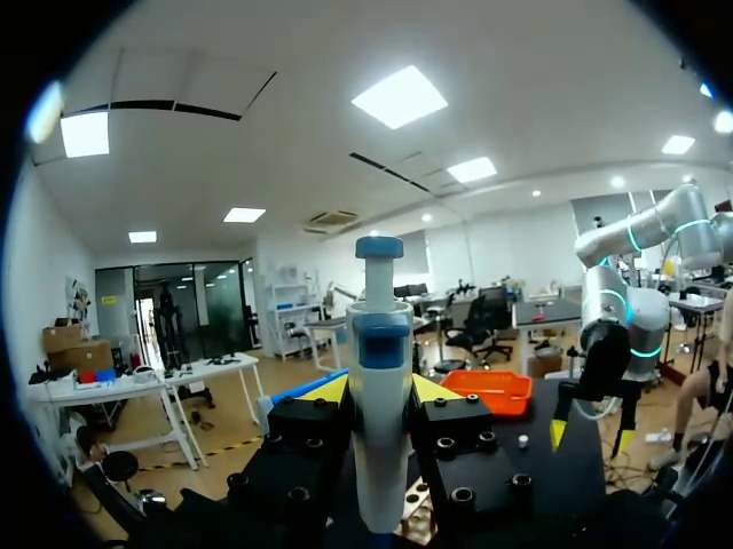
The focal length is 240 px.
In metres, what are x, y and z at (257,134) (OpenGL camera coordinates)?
(-1.079, 1.357, -1.668)

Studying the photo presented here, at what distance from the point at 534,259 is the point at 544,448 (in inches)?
200.84

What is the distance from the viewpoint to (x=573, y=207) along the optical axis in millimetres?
3773

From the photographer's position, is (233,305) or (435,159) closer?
(435,159)

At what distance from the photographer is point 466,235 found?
17.537 feet

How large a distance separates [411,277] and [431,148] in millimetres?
4138

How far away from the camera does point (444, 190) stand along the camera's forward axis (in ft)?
12.31

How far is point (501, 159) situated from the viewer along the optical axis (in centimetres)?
263.3

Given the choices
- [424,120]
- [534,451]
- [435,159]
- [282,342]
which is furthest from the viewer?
[282,342]

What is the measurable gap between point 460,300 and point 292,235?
3876 millimetres

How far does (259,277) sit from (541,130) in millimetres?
5469

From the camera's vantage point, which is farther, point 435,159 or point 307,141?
point 435,159

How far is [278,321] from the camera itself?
4440mm

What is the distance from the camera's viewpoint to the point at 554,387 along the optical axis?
63.1cm

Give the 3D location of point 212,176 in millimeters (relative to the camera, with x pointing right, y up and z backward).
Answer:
(-1893, 1252, -2104)

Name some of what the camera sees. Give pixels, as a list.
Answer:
- pipette [379, 423]

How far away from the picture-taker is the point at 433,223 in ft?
18.23

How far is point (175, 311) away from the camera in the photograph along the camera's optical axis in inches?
87.55
